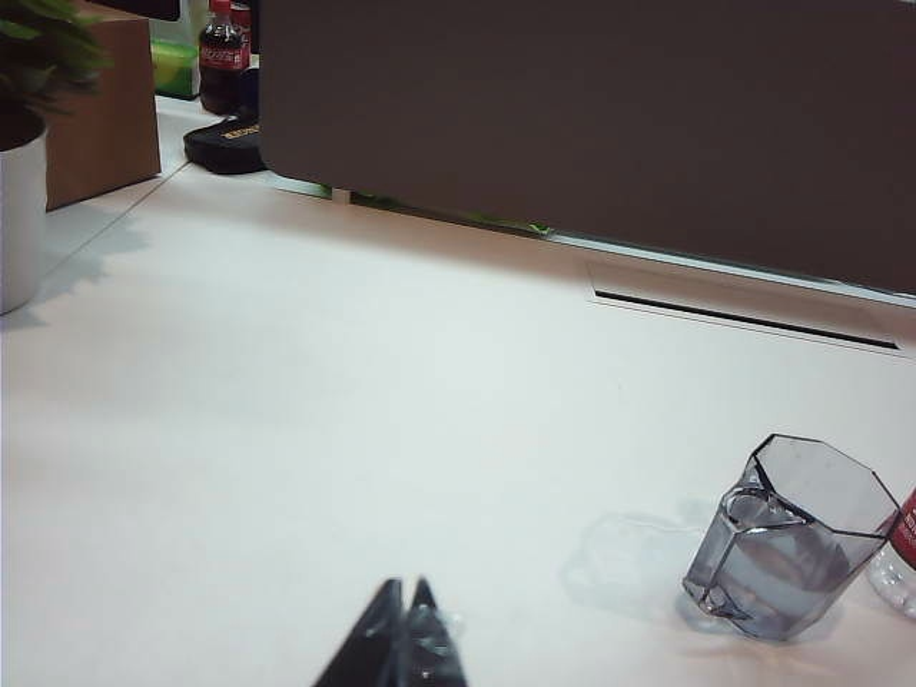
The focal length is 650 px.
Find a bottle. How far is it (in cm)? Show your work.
Pixel: (223, 56)
Opposite edges: (199, 57), (248, 57)
Span in the image = 248 - 199 = 49 px
Actual span ≈ 7.1 cm
Distance from the camera = focal length · actual span / span in the image = 650 · 7.1 / 49 = 94.2 cm
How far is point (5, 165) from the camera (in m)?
0.442
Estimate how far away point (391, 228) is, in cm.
79.1
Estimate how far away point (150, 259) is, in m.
0.622
